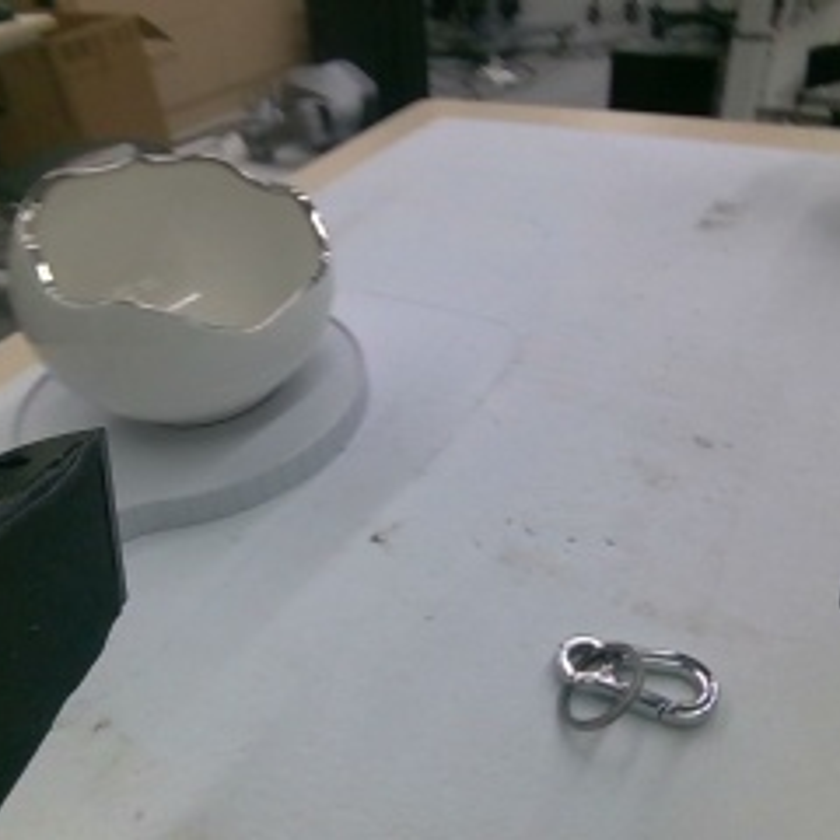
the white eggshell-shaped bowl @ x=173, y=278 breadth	12.5 centimetres
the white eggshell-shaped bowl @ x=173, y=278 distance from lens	37.3 centimetres
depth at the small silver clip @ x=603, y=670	23.9 centimetres
